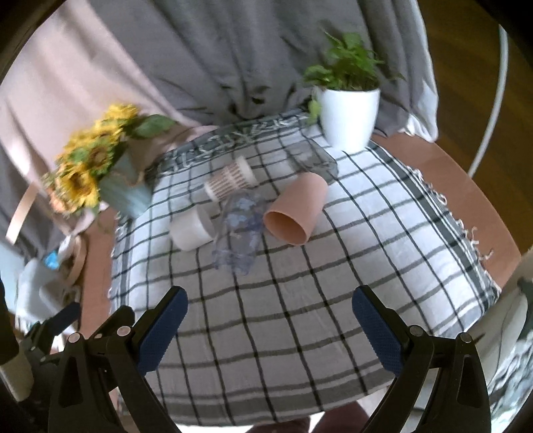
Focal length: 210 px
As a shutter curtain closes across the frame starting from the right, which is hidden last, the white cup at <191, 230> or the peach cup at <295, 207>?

The white cup

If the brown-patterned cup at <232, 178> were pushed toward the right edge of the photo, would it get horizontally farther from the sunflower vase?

Yes

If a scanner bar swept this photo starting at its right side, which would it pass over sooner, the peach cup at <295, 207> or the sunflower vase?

The peach cup

